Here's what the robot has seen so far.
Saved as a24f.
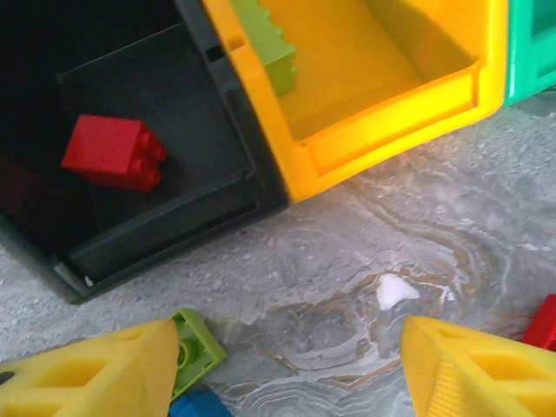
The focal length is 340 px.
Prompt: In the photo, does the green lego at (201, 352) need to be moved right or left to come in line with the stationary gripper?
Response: right

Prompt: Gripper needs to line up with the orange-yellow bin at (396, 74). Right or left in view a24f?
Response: right

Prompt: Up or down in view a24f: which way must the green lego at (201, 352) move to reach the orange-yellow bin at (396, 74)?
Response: up

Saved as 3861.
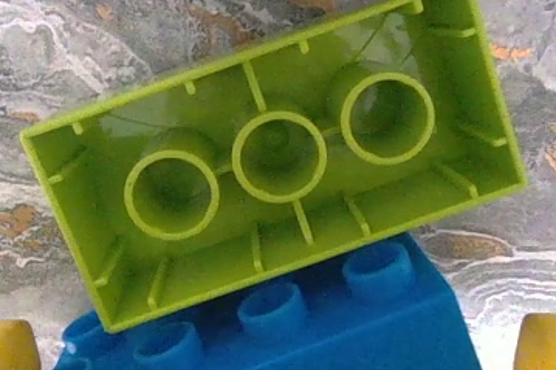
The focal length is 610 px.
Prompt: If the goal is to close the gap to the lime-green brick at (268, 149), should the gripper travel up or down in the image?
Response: up

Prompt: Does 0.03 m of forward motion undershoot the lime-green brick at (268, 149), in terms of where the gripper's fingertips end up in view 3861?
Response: no

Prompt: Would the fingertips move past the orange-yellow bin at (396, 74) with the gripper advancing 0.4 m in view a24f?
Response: yes

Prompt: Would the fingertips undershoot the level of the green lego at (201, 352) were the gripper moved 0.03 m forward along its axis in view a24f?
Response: yes

